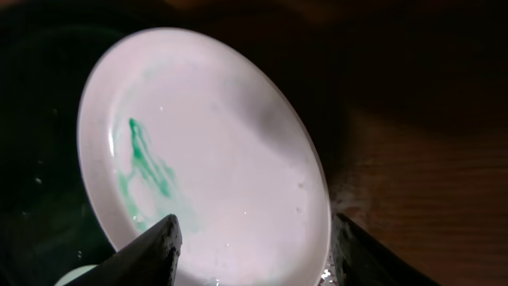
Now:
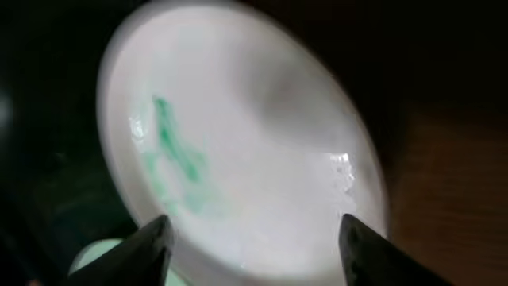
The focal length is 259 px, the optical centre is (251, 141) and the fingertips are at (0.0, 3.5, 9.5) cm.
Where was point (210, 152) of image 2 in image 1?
[181, 166]
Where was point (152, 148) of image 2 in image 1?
[126, 169]
